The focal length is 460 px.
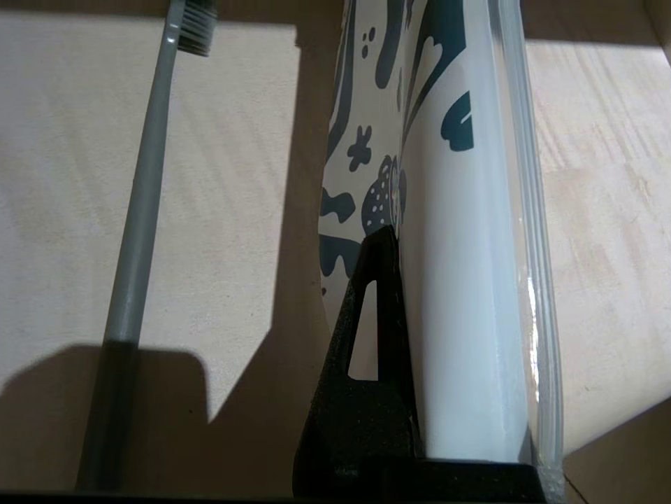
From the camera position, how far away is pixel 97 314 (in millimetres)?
133

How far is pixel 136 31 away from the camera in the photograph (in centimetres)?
16.4

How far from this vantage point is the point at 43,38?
15.1 cm

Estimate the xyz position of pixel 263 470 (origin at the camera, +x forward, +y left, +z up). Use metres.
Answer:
(0.137, 0.022, -0.066)

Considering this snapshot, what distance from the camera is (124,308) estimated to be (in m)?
0.136

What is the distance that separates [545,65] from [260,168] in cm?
18.0

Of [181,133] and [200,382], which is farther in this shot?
[181,133]

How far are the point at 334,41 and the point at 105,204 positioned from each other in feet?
0.377

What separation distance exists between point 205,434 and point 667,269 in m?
0.244

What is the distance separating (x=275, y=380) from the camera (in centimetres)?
14.6

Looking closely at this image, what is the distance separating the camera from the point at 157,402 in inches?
5.20

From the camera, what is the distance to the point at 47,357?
0.126 meters

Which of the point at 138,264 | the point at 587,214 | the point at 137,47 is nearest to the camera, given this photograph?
the point at 138,264

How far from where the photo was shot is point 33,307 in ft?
0.420

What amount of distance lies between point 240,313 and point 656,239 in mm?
227

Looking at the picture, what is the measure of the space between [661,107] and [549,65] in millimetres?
94

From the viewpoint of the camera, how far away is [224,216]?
0.155 m

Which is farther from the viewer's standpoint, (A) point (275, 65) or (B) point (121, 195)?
(A) point (275, 65)

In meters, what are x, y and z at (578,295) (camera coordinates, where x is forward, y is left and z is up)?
(0.206, -0.113, -0.020)

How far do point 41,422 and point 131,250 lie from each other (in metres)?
0.051

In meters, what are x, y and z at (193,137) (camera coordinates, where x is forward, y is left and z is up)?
(0.159, 0.048, 0.039)

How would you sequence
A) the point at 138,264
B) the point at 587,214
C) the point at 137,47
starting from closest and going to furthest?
1. the point at 138,264
2. the point at 137,47
3. the point at 587,214

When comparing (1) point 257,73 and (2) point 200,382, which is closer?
(2) point 200,382
